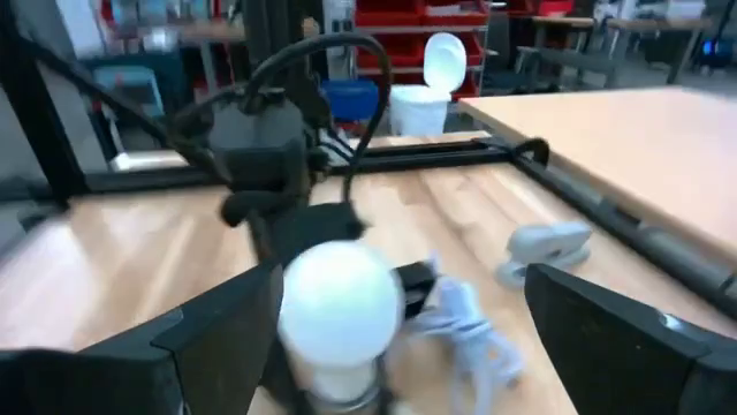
- what's the side-to-side gap from the fingers to the bulb located at [342, 299]
A rough figure will do.
- left 21 mm
- How far forward along the approach axis does the bulb located at [342, 299] sit relative to the gripper's fingertips? A rough figure will do.
- 35 mm
- Am I supposed to move up or down in my camera frame to point at the bulb located at [342, 299]?
- down
